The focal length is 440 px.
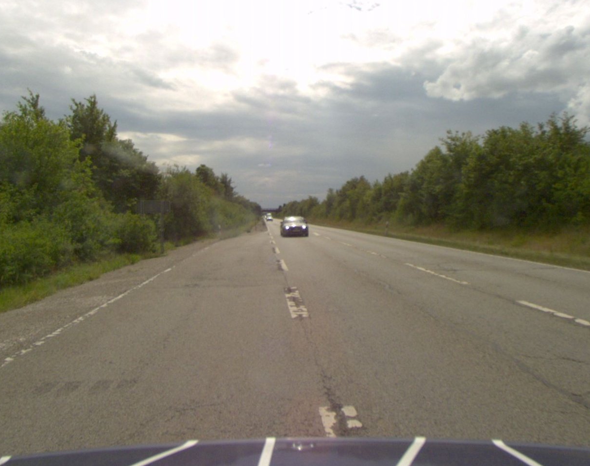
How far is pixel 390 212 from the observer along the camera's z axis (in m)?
48.6

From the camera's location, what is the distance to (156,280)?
11.7 m

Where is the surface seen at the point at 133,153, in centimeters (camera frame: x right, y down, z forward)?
(-1047, -509, 2759)

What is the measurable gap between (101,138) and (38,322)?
64.3ft

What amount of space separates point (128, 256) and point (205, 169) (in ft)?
150

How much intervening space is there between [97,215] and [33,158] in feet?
12.7

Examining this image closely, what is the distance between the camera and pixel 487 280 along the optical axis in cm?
1110

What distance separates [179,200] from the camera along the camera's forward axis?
102ft

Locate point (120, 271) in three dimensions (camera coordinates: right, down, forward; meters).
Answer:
(-6.42, 1.37, 15.77)

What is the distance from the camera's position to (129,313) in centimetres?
769

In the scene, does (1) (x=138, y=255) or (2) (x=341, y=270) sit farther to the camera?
(1) (x=138, y=255)

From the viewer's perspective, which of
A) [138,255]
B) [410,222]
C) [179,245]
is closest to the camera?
[138,255]

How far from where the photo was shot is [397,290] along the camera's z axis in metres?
9.80

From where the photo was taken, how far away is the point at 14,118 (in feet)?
55.8

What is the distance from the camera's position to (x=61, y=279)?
12732 mm

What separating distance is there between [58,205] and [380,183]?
45263mm

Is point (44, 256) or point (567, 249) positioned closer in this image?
point (44, 256)

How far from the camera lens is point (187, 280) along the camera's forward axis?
11580 mm

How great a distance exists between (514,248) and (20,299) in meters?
19.4

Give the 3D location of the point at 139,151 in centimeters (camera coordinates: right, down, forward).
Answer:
(-1011, -528, 2773)

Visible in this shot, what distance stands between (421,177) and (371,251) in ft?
67.7

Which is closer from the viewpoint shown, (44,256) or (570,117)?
(44,256)

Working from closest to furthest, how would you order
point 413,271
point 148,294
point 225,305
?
1. point 225,305
2. point 148,294
3. point 413,271
